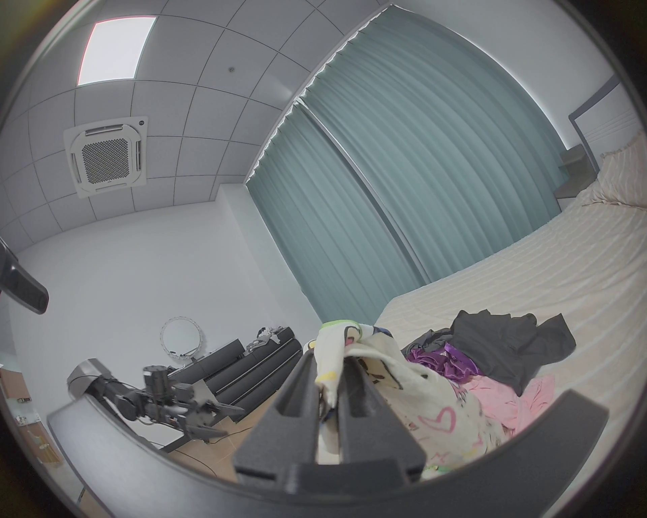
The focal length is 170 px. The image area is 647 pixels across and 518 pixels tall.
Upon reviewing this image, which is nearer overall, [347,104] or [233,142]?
[347,104]

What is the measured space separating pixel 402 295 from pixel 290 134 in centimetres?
222.7

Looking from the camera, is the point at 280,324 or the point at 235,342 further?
the point at 280,324

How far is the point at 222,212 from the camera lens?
2.526m

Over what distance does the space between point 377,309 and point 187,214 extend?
301.6 cm

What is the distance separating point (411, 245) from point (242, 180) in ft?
8.967

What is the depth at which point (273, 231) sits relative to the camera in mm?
2564

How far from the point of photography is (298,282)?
99.69 inches

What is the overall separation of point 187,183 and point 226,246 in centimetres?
109.9

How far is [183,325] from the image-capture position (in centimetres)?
163.7

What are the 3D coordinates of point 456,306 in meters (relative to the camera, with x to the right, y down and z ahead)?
(0.638, 0.227, 0.694)

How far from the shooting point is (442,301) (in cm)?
82.1

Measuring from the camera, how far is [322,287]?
2284 mm

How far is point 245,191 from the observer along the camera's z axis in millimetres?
2664

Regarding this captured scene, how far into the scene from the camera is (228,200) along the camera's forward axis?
2387mm

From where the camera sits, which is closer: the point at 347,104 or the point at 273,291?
the point at 347,104

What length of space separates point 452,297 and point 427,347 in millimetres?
434

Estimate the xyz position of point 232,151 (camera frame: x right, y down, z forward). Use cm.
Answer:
(-123.9, -146.5, 199.5)

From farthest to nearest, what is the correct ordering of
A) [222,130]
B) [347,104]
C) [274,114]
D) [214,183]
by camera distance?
[214,183] → [274,114] → [222,130] → [347,104]

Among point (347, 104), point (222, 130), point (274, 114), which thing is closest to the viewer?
point (347, 104)

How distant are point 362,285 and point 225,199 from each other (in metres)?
2.338

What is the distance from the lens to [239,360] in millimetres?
1621

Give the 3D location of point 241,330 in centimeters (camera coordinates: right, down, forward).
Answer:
(-107.8, 94.5, 207.8)
